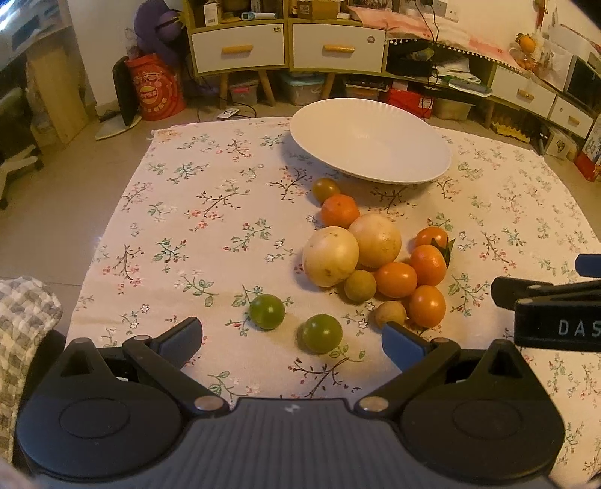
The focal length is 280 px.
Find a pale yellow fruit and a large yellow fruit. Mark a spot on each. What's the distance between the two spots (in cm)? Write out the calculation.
Pale yellow fruit: pixel (330, 253), depth ≈ 21.5 cm
Large yellow fruit: pixel (376, 235), depth ≈ 23.4 cm
Difference across the image ≈ 4.6 cm
Depth difference = 23.4 − 21.5 = 1.9 cm
Total distance = √(difference across the image² + depth difference²) = √(4.6² + 1.9²) = 5.0 cm
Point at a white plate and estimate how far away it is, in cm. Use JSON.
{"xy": [370, 140], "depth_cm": 36.9}
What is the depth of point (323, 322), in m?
0.201
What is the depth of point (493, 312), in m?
0.214
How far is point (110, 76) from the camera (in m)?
1.072
